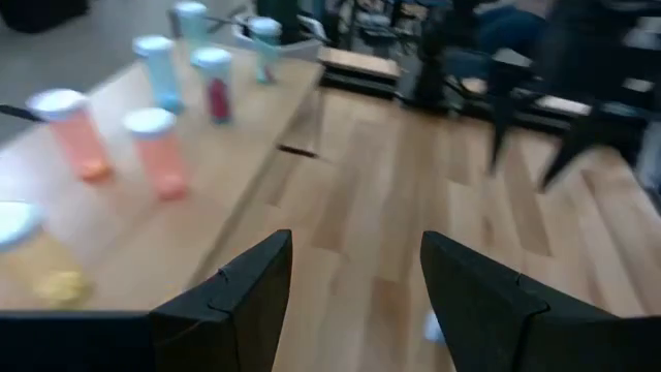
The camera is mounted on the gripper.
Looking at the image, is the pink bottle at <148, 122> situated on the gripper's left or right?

Left.

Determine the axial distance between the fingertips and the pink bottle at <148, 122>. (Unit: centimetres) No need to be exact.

10 centimetres.

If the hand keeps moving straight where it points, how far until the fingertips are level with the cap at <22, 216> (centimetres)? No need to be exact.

4 centimetres.

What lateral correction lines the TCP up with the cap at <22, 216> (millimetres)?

Left: 147 millimetres.

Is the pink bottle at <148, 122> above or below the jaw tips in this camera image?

Above.

